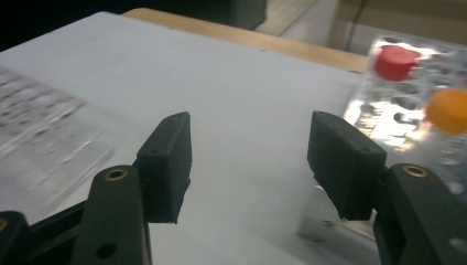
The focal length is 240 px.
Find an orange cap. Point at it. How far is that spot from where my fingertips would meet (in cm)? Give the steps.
Where the fingertips would meet: pixel (252, 146), depth ≈ 11.2 cm
Orange cap: pixel (446, 107), depth ≈ 10.7 cm
Ahead = object depth − fingertip depth = 10.7 − 11.2 = -0.5 cm
Right of the fingertips ≈ 8.7 cm
Down from the fingertips ≈ -1.8 cm
Straight-line distance = √(ahead² + right² + down²) = √((-0.5)² + 8.7² + (-1.8)²) = 8.9 cm
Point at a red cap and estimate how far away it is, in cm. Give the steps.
Location: (395, 62)
Edge pixels: (390, 79), (400, 48)
Size in the image = √((400 − 390)² + (79 − 48)²) = 33 px
Actual size ≈ 1.8 cm
Depth = focal length × actual size / size in the image = 240 × 1.8 / 33 = 13.1 cm
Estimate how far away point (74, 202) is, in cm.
21.7
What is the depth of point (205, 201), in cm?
21.6
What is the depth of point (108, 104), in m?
0.313
